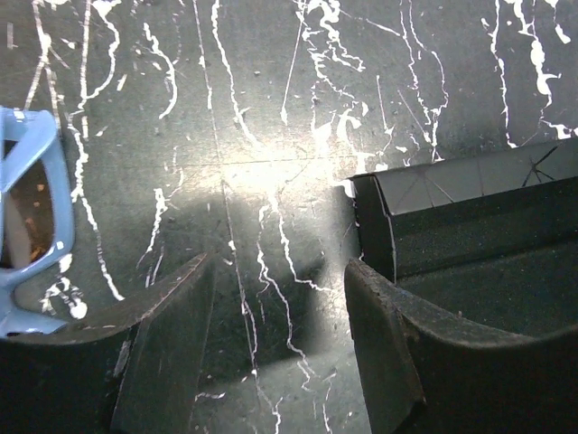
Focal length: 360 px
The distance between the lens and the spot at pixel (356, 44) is 16.7 cm.
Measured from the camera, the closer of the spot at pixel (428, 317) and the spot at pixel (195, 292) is the spot at pixel (428, 317).
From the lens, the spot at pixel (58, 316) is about 14.6 cm away.
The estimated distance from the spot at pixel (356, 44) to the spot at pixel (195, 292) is 13.4 cm.
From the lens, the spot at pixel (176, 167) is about 15.3 cm away.
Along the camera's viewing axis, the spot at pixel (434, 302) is 16.2 cm out.
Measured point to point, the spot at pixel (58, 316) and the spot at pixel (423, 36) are 21.1 cm apart.
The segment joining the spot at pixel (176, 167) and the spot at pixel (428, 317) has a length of 11.6 cm.
